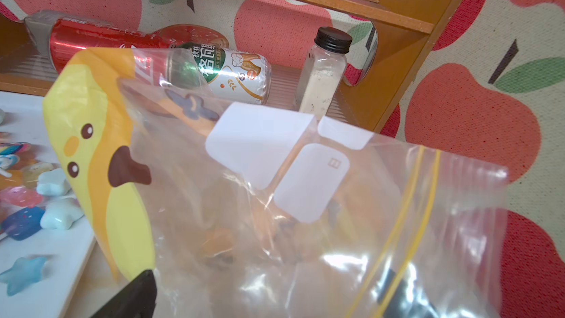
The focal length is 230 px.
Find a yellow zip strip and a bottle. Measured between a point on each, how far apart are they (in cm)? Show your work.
Yellow zip strip: pixel (381, 310), depth ≈ 15.3 cm
Bottle: pixel (324, 66), depth ≈ 27.7 cm
Gap in the image plane ≈ 19.7 cm
Depth gap = 27.7 - 15.3 = 12.4 cm
Total distance = √(gap in the image plane² + depth gap²) = √(19.7² + 12.4²) = 23.3 cm
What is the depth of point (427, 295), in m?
0.187
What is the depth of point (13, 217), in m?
0.160
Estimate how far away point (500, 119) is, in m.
0.272
